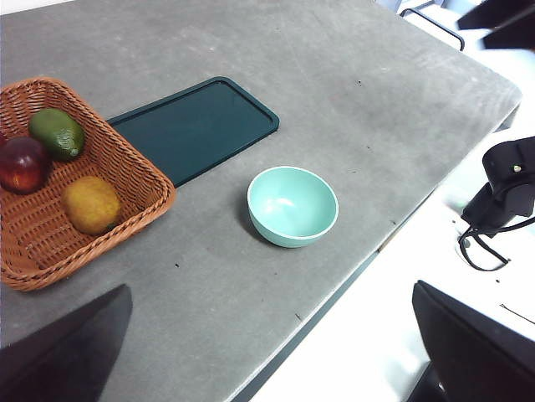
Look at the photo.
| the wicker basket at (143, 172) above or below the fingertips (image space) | above |
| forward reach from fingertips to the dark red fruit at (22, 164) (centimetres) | 32.0 |
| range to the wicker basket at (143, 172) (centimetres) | 46.5 |
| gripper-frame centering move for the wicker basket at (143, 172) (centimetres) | left: 16.1, down: 5.8 |
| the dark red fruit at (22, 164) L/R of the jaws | left |
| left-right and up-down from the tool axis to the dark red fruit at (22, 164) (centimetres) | left: 28.9, down: 4.3 |
